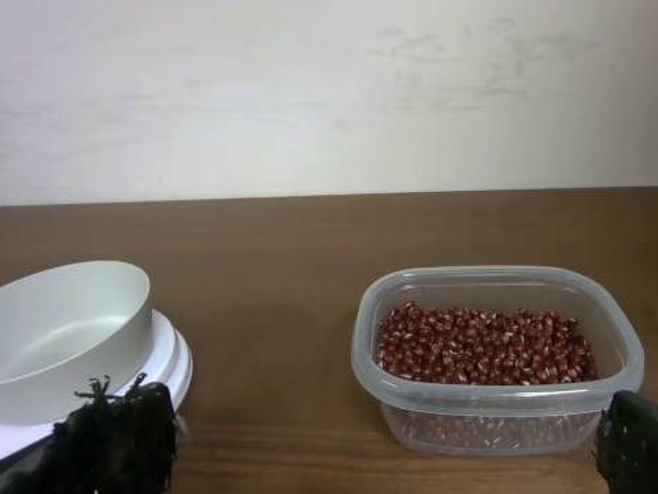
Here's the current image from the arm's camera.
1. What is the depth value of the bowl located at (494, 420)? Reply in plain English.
The camera sees the bowl located at (494, 420) at a depth of 0.228 meters.
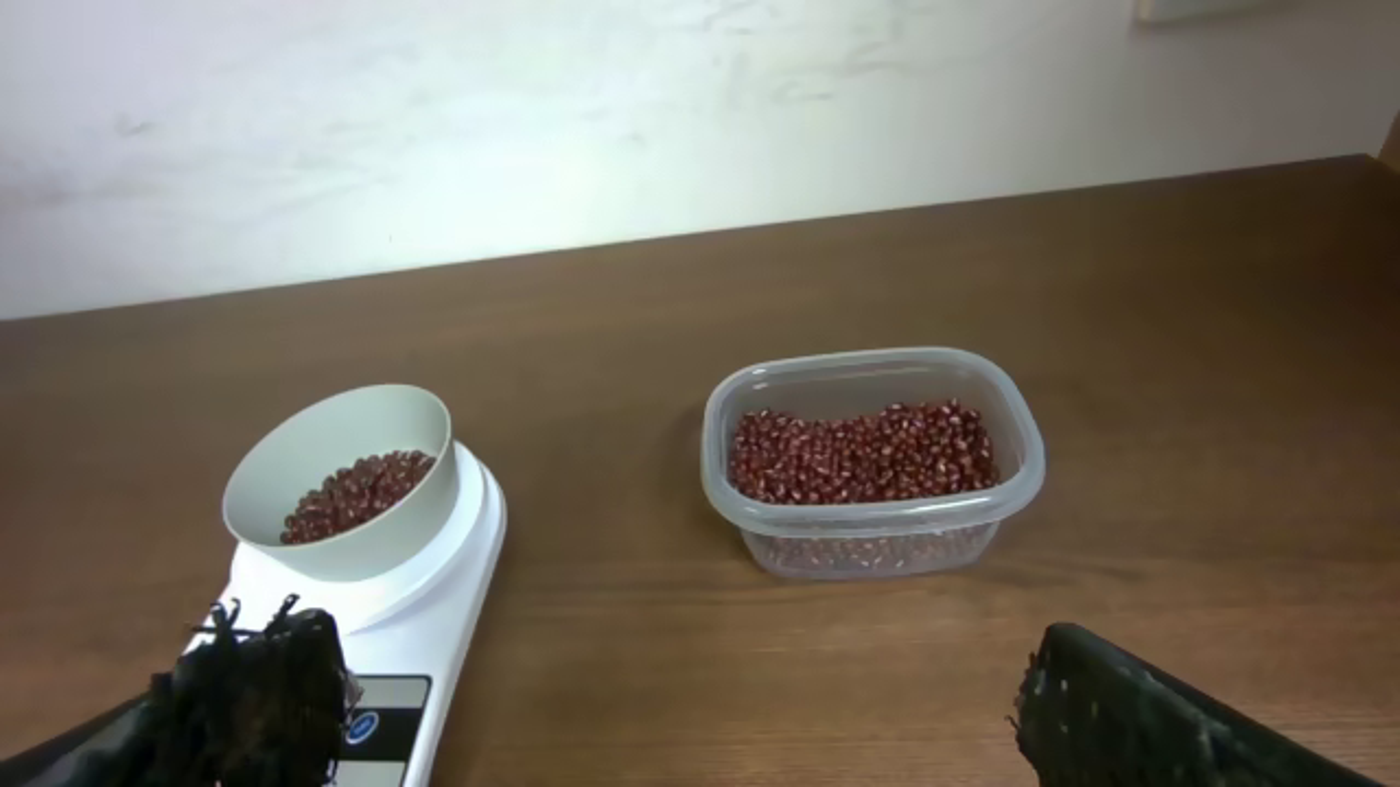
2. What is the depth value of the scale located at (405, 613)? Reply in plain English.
The camera sees the scale located at (405, 613) at a depth of 0.366 meters.
